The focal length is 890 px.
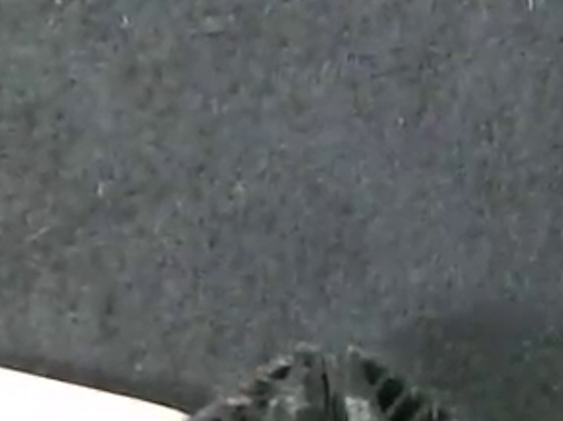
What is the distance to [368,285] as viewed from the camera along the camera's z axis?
14.4 cm

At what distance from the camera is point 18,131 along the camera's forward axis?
0.152m

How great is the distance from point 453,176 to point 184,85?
0.046 meters

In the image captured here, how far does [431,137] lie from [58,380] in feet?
0.232

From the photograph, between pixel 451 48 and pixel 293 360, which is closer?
pixel 293 360

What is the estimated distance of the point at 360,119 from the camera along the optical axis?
148mm

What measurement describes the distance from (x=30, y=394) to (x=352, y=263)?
53 mm

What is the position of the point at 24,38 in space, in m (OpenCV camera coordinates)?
(-0.041, -0.028, 0.154)

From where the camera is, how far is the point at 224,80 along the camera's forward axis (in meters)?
0.151

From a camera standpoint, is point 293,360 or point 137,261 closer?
point 293,360

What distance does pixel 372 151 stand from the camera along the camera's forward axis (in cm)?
14.7

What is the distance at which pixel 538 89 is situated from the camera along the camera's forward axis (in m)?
0.147

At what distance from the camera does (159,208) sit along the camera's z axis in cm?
14.9

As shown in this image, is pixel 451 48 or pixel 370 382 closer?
pixel 370 382

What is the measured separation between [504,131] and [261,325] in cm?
5.1

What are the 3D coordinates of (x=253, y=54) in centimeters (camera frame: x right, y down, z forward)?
(-0.4, -2.6, 15.1)

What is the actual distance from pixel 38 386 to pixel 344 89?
0.220 feet

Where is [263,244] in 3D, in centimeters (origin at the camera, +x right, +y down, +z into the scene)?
(-0.3, 0.5, 14.7)

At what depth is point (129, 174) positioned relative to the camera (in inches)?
5.91

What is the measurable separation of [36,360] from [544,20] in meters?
0.099

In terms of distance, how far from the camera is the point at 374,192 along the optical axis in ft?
0.480
